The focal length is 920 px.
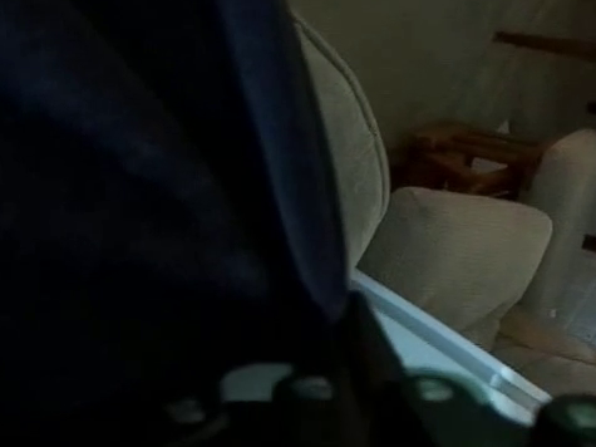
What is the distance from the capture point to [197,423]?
11.7cm

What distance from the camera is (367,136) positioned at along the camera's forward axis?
0.670 m

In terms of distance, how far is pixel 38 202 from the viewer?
15.2 cm

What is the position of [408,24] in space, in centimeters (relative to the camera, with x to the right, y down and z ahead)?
(22.6, -42.3, 204.4)

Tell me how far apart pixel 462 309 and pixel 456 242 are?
14.1 centimetres

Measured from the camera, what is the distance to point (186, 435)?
0.373 ft

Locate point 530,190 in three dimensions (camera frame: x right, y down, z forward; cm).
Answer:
(46.4, -6.7, 199.3)

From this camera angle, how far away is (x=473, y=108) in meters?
2.414

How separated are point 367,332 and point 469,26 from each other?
2.208m

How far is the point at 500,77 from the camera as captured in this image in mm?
2476

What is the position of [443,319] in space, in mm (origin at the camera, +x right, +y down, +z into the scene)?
(223, 152, 1500)

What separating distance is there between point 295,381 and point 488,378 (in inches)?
24.37

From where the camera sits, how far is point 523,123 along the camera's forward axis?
268.0 centimetres

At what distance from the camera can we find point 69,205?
0.504ft

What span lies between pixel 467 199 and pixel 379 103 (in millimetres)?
564

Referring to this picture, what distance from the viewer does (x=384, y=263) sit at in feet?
4.454
